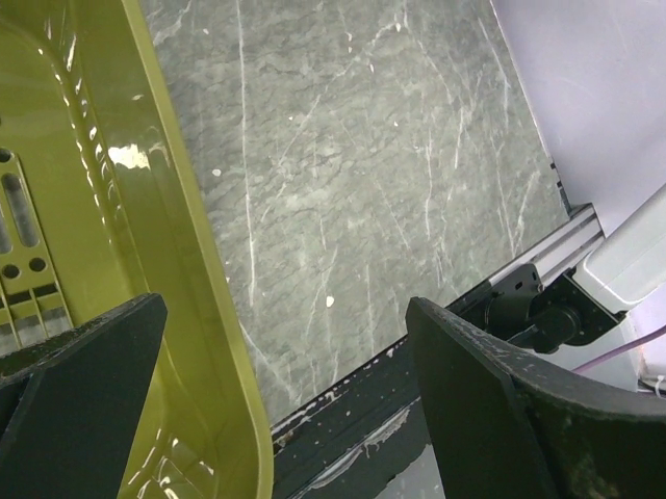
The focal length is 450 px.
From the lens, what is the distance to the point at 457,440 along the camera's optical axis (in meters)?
0.105

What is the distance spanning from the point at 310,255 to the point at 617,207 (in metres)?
0.515

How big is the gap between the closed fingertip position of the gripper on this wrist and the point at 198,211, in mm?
83

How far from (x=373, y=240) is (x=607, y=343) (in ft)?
1.469

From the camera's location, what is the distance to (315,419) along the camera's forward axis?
41.1cm

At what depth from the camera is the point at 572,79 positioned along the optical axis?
65.8 centimetres

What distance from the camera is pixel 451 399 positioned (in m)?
0.111

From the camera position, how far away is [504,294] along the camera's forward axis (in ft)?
1.779

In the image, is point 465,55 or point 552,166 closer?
point 465,55

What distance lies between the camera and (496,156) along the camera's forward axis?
0.603 m

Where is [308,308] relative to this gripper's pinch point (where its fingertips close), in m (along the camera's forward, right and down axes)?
(0.274, -0.007, 0.037)

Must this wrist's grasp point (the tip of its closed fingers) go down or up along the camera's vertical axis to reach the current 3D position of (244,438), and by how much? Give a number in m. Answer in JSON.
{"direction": "down", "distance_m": 0.075}

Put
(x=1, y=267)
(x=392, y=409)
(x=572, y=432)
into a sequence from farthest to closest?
1. (x=392, y=409)
2. (x=1, y=267)
3. (x=572, y=432)

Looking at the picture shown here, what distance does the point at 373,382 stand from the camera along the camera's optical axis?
450 millimetres

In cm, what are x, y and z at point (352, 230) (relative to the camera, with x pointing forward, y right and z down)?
(46.1, 1.9, -2.0)

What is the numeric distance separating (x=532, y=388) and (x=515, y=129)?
0.625 meters

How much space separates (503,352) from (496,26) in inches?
26.21

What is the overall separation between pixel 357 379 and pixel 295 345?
7.7 cm

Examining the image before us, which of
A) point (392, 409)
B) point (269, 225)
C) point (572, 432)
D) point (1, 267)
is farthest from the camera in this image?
point (392, 409)

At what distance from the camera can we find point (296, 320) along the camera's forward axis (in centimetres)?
41.3

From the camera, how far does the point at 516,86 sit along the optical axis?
64.8cm

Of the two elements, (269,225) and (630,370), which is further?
(630,370)

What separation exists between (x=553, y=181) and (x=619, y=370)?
0.303 m

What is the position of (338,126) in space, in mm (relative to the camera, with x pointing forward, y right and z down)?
(469, 5, -128)

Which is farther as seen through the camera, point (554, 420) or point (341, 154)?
point (341, 154)

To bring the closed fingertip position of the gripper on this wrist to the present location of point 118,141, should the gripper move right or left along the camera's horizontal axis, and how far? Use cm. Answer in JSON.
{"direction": "left", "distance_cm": 11.2}

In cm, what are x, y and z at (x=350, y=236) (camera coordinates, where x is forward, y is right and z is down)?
(45.8, 1.6, -1.3)
